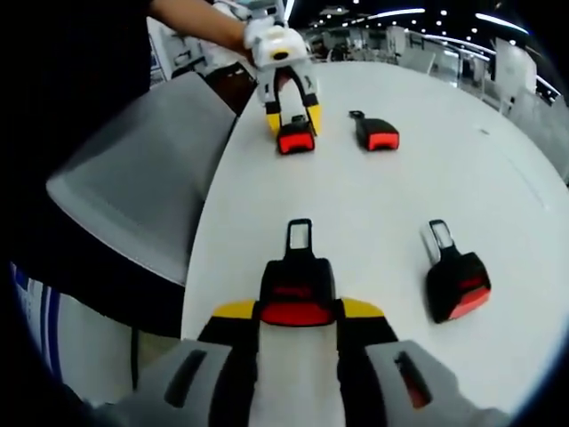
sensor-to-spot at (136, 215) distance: 14.6 cm.
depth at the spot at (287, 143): 24.0 cm.
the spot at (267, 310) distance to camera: 10.9 cm.
